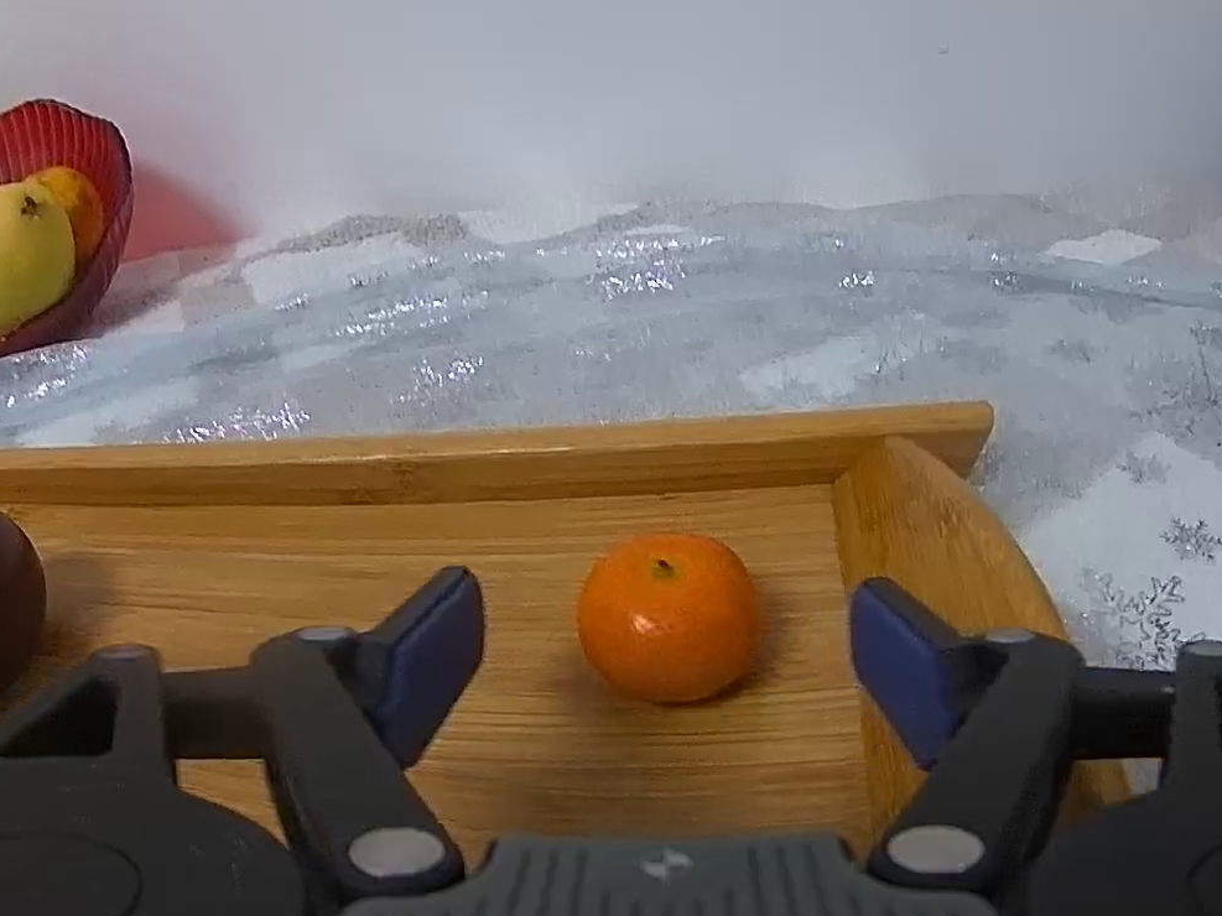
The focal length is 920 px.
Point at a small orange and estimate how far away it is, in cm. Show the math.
Position in the image: (670, 605)
Endpoints: (577, 618), (758, 618)
Size in pixels = 758 - 577 = 181 px
Actual size ≈ 3.6 cm
Distance from the camera = focal length × actual size / size in pixels = 920 × 3.6 / 181 = 18.3 cm
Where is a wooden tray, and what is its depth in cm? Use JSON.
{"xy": [196, 556], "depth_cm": 23.5}
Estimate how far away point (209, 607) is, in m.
0.218
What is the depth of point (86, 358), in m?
0.353
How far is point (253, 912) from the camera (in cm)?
4.7
